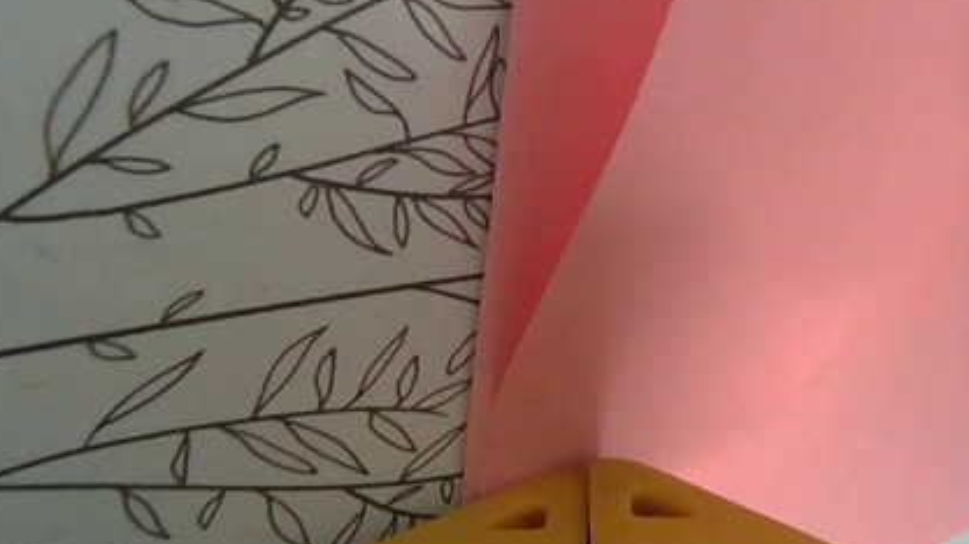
lateral delta fingertips to the paper seen at (858,194)
Give it in centimeters. Digits only. Positive means right. 2.9
What up/down adjustment of the end effector, in its own frame, centers it on the paper seen at (858,194)? Give it in centimeters. Digits only. Use signs: + is down. -2.8
How far forward is the paper seen at (858,194), measured from the fingertips along where the gripper points? Give it in centimeters. Digits only. 1.7
